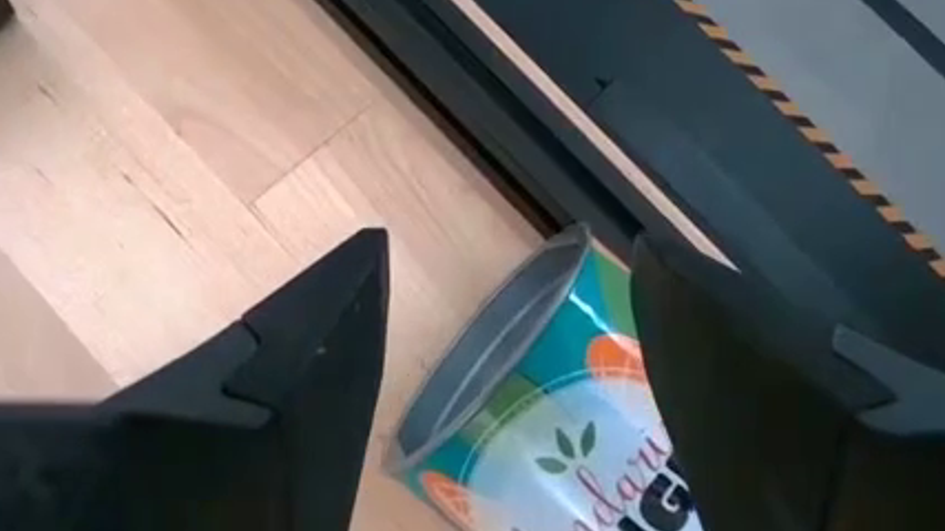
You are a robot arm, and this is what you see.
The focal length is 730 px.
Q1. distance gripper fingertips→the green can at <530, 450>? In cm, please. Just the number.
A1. 3.1

